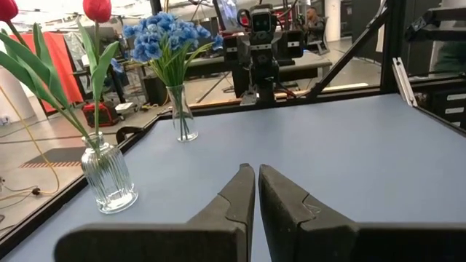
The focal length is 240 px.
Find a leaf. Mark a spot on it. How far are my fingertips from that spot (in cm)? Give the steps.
Where the fingertips would meet: at (257, 174), depth ≈ 11.0 cm
Leaf: at (99, 73), depth ≈ 33.9 cm
Ahead = object depth - fingertip depth = 33.9 - 11.0 = 22.9 cm
Right of the fingertips ≈ -20.7 cm
Down from the fingertips ≈ -10.6 cm
Straight-line distance = sqrt(ahead^2 + right^2 + down^2) = sqrt(22.9^2 + (-20.7)^2 + (-10.6)^2) = 32.6 cm
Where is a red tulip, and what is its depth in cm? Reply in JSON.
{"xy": [99, 17], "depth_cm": 32.5}
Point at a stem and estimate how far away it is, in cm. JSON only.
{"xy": [13, 31], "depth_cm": 25.9}
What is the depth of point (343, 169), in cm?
38.7
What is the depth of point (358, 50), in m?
0.676
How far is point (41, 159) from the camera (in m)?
2.930
